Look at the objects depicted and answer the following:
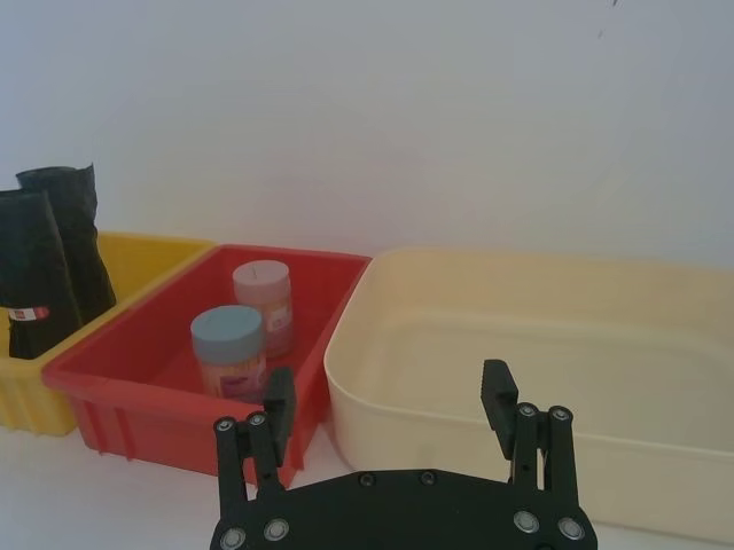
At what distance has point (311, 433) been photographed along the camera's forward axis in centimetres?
32.6

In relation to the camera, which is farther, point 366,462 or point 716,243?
point 716,243

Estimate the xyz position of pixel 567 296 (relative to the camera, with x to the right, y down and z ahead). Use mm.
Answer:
(202, 22, 459)

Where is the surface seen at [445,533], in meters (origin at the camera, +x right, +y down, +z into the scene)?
(0.017, 0.057, 0.099)

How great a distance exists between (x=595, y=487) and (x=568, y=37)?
1.215 feet

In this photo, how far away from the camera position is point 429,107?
1.517 ft

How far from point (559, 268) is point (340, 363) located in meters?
0.255

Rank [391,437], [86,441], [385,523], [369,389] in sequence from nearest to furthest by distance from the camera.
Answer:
[385,523] → [391,437] → [86,441] → [369,389]

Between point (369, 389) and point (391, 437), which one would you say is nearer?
point (391, 437)

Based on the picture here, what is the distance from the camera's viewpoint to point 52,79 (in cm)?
53.7

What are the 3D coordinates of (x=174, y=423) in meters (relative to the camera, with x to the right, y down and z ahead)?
(-0.123, 0.094, 0.283)

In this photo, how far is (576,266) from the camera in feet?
1.469

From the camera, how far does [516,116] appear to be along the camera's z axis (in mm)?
445

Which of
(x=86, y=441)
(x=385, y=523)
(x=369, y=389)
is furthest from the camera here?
(x=369, y=389)

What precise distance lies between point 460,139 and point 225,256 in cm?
28.1

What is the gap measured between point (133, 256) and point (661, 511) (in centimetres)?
53.6

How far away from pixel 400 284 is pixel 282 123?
0.226 metres

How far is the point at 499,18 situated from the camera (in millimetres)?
410

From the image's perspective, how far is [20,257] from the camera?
323 millimetres

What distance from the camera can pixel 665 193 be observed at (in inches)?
17.32

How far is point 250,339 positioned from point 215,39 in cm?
35.4

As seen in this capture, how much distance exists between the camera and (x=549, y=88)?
1.399 ft

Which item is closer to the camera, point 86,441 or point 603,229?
point 86,441
